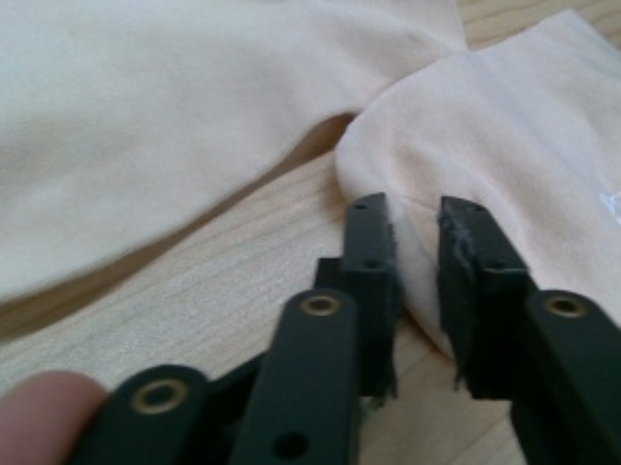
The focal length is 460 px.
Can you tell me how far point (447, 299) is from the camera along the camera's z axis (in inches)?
3.40

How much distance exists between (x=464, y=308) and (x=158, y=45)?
0.100 m

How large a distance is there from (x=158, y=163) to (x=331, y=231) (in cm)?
4.3

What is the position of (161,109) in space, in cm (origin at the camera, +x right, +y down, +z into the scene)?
(-3.6, -3.0, 11.7)

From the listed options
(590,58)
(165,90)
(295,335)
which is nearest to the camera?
(295,335)

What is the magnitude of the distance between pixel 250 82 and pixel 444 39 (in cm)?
6.9

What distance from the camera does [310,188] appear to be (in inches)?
4.66

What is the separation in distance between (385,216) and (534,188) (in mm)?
42

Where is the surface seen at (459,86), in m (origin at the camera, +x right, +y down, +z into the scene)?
(0.039, -0.038, 0.117)

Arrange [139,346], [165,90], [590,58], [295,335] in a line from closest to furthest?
[295,335]
[139,346]
[165,90]
[590,58]

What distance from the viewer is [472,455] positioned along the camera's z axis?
0.096 m

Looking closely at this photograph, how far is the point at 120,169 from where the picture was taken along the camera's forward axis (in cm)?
10.9

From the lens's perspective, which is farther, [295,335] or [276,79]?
[276,79]

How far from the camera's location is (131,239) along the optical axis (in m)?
0.103

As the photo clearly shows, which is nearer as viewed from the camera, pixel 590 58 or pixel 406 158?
pixel 406 158

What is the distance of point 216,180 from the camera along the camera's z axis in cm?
11.2

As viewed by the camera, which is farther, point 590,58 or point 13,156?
point 590,58

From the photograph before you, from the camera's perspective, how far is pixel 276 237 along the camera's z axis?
111mm

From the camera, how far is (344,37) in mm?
136

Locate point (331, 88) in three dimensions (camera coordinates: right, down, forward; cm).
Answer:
(0.6, -3.9, 12.6)

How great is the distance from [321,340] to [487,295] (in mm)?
28

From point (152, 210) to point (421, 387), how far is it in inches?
2.80

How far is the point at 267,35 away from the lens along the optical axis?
129 millimetres
